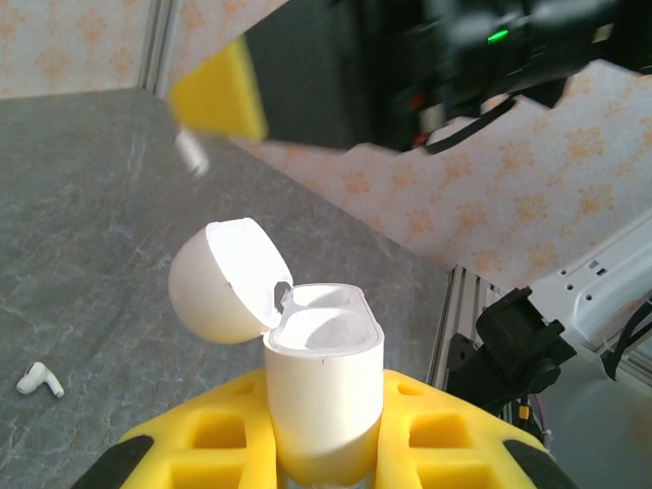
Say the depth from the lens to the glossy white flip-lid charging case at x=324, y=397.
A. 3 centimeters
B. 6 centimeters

B

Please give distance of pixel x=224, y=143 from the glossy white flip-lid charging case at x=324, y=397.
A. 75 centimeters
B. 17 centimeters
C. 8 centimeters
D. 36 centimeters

A

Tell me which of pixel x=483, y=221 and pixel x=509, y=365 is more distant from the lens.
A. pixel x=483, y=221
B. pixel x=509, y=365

A

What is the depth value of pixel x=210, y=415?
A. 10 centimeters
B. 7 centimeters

B

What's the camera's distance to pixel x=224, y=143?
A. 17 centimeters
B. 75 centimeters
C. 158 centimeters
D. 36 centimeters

B

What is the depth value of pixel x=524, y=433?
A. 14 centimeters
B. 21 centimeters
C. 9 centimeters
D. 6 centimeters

D

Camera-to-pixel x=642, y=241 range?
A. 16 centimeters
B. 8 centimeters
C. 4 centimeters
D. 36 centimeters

D

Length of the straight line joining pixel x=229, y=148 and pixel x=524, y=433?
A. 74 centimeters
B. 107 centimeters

A

